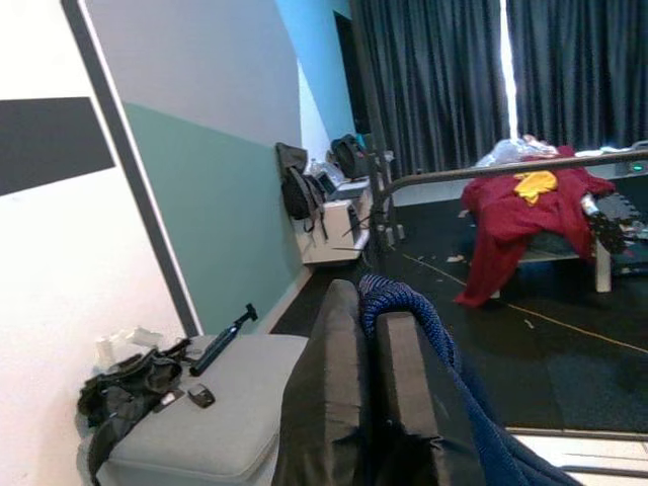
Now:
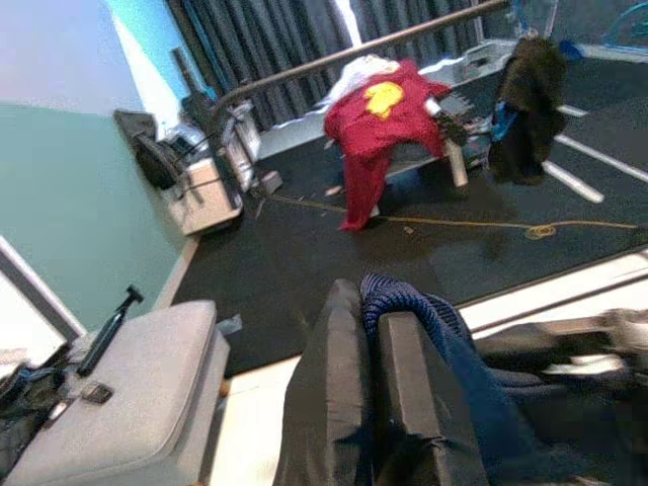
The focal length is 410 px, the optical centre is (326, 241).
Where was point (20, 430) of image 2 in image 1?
[137, 407]
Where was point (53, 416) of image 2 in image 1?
[163, 403]
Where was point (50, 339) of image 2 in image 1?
[176, 331]
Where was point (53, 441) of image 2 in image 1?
[157, 426]
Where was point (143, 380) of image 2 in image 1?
[242, 398]
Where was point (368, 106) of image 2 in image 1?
[515, 188]
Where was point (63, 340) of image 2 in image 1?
[184, 335]
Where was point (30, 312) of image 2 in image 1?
[169, 303]
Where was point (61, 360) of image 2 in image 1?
[179, 353]
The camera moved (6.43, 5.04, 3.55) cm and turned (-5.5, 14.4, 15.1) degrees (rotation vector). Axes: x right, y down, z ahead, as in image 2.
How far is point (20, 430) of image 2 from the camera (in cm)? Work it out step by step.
In image 1: (137, 407)
Lens distortion: small
Without the rotation = (137, 407) rotated by (5.5, -14.4, -15.1) degrees = (60, 445)
Disparity in x = 60 - 20 = 40 px
Pixels from centre = 60 - 326 = -266 px
Depth = (focal length · move right - pixels from centre · move ahead) / disparity = (410 · 6.43 - (-266) · 3.55) / 40 = (2636.3 - (-944.3)) / 40 = 3580.6 / 40 = 89.5 cm
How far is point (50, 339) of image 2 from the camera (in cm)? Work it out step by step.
In image 1: (176, 331)
Lens distortion: small
Without the rotation = (176, 331) rotated by (5.5, -14.4, -15.1) degrees = (79, 353)
Disparity in x = 79 - 50 = 29 px
Pixels from centre = 79 - 326 = -247 px
Depth = (focal length · move right - pixels from centre · move ahead) / disparity = (410 · 6.43 - (-247) · 3.55) / 29 = (2636.3 - (-876.85)) / 29 = 3513.15 / 29 = 121.1 cm
